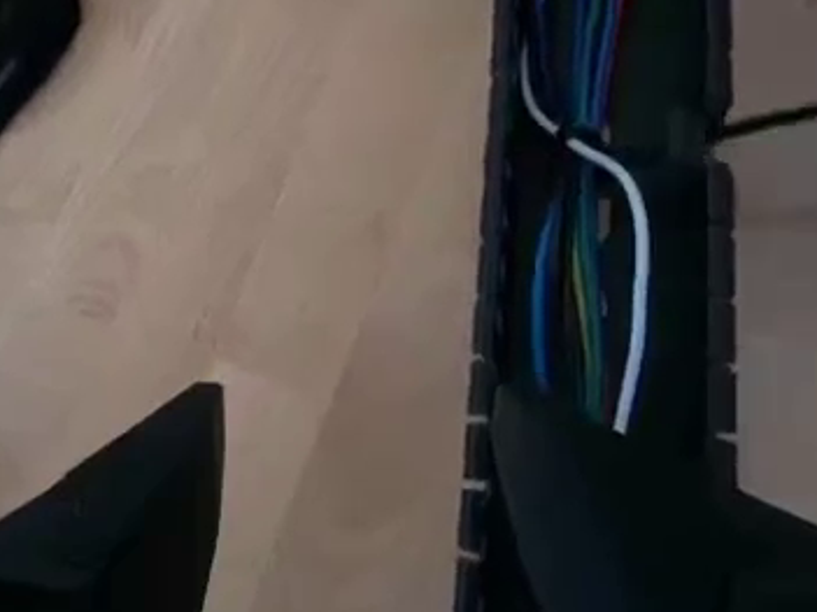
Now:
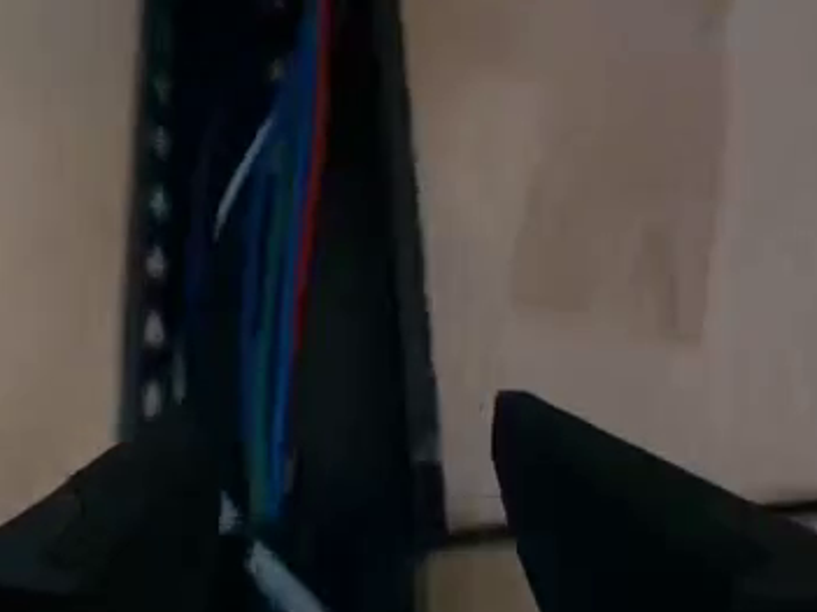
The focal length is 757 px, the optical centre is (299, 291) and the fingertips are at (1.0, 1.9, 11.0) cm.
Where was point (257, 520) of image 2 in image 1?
[576, 125]
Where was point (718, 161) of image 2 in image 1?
out of view
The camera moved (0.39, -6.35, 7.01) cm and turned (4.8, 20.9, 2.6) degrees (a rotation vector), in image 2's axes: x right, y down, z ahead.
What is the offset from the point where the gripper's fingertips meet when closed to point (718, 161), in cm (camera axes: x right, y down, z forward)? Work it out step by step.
Same point in image 1: out of view, so can't triangulate
Depth ~ 17.8 cm
Right of the camera ~ 10.0 cm
Down from the camera ~ -3.1 cm
Offset = (right, down, depth) - fingertips = (10.0, -3.1, 17.8) - (1.0, 1.9, 11.0) = (9.0, -5.0, 6.8) cm
Would closing now pinch that exact spot? no
